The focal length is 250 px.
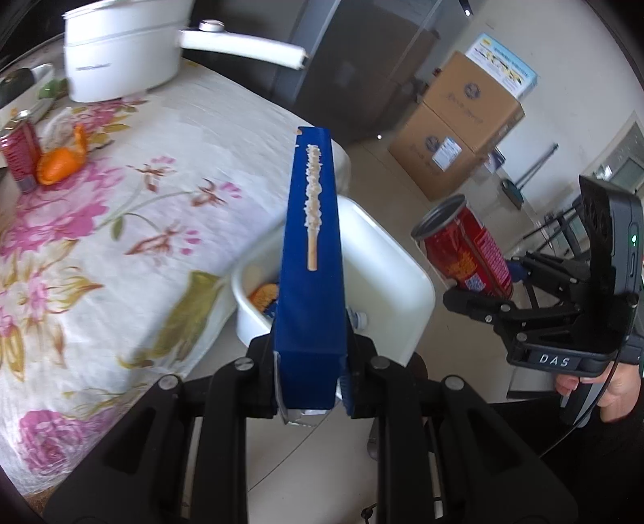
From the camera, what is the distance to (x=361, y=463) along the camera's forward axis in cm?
41.4

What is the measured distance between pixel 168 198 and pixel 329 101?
49.7 cm

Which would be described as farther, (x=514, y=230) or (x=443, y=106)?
(x=514, y=230)

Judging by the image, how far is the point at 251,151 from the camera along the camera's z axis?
259mm

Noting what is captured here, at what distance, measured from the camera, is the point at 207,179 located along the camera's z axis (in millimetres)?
217

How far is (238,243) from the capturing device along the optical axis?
0.20 meters

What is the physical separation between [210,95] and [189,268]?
0.29 m

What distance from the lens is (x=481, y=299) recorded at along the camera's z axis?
139 millimetres

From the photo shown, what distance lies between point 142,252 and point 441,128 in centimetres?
103.2

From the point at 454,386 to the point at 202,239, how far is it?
196mm

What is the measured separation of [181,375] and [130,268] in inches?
7.00

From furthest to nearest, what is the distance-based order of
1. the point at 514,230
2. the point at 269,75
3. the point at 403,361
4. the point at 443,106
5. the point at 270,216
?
1. the point at 514,230
2. the point at 443,106
3. the point at 269,75
4. the point at 403,361
5. the point at 270,216

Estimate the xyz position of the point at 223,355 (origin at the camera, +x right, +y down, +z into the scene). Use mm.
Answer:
(-182, 176, 416)

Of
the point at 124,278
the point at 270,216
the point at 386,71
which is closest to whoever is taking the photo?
the point at 124,278

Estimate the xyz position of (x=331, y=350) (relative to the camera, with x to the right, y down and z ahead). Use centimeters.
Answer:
(0.3, 2.8, 7.5)

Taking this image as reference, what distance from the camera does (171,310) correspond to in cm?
15.5

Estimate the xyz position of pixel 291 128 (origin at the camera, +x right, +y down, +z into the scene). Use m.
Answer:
(-0.041, -0.186, 0.312)

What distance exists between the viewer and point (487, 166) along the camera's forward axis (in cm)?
176.5

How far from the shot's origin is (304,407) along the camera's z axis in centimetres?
8.8

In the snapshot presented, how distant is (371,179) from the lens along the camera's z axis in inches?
33.74

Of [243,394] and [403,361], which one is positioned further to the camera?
[403,361]

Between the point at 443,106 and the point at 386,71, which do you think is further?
the point at 443,106

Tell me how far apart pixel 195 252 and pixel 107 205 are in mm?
107
